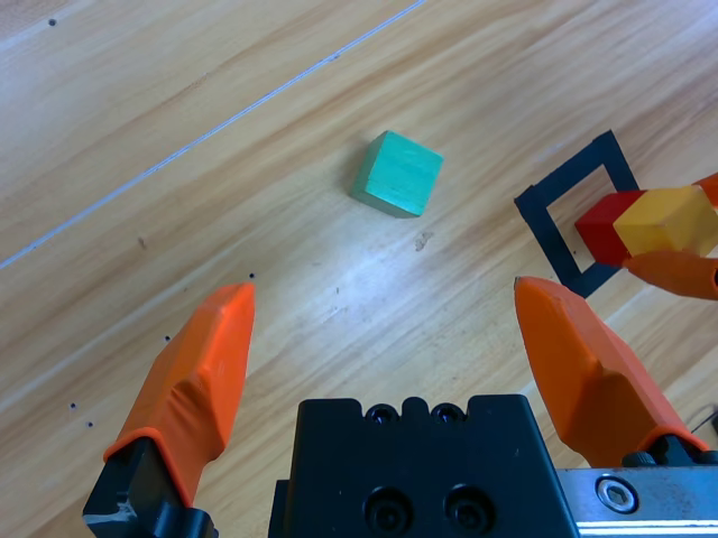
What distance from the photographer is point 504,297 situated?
0.337 meters

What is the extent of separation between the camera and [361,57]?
0.296 meters

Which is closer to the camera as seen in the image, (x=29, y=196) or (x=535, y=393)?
(x=29, y=196)

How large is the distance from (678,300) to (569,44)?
234mm

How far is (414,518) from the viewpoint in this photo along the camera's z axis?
0.061 meters

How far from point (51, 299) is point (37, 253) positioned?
2.9 cm

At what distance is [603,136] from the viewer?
34.5cm

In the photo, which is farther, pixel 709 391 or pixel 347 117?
pixel 709 391

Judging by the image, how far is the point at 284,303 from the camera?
0.981ft

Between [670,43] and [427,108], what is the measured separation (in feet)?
0.713

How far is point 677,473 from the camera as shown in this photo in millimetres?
68

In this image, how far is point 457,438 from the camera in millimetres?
72

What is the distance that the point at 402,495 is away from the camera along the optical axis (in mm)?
64

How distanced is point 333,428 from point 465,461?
22mm

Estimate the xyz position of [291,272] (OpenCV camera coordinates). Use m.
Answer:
(-0.045, 0.000, 0.298)

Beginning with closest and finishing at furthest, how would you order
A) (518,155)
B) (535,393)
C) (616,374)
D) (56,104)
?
1. (616,374)
2. (56,104)
3. (518,155)
4. (535,393)

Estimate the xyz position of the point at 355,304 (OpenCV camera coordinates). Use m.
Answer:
(-0.002, 0.022, 0.310)

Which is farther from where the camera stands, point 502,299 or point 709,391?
point 709,391

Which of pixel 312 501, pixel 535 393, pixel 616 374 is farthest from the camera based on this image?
pixel 535 393

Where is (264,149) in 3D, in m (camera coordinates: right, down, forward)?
(-0.061, -0.080, 0.287)

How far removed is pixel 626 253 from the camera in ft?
1.034

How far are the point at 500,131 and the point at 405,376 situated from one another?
19.3 cm

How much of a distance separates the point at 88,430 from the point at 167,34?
253 millimetres
